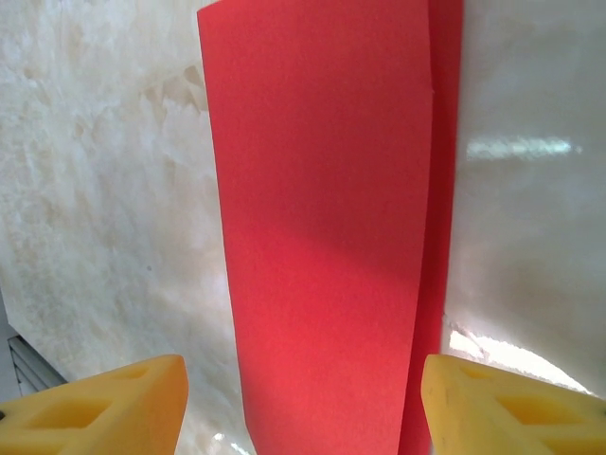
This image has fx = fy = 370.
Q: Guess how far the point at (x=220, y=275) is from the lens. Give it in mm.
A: About 181 mm
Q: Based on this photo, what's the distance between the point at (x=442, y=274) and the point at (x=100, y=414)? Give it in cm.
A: About 9.2 cm
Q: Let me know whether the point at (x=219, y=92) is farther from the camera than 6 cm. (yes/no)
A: Yes
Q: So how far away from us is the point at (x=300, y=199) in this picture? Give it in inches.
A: About 5.4 in
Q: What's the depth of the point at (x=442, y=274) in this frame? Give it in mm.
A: About 110 mm
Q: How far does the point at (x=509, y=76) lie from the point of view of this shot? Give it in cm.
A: About 9.0 cm
